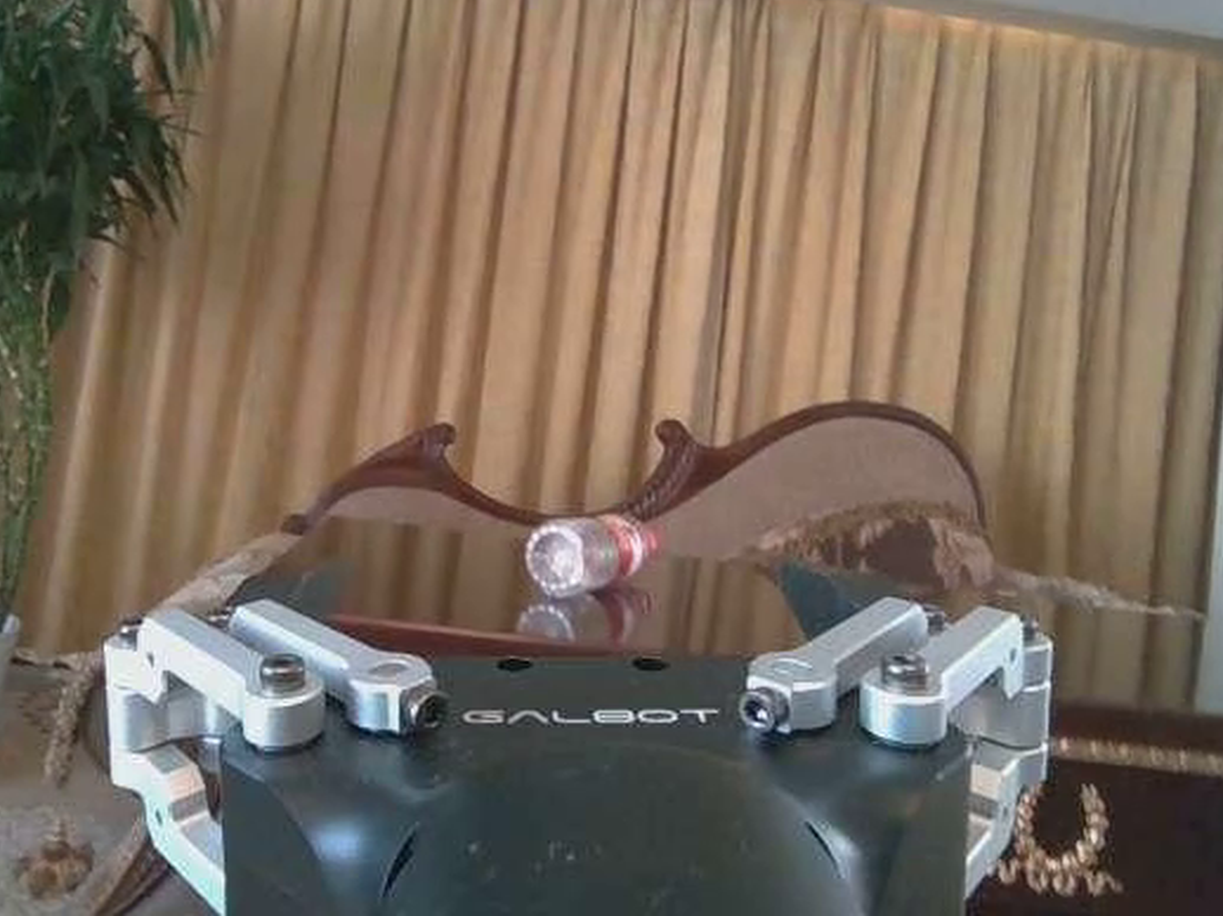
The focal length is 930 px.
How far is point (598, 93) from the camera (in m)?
2.84
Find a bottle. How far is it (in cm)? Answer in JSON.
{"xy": [574, 555], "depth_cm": 75.1}
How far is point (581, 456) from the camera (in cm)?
279.9
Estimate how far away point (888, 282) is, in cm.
289.6
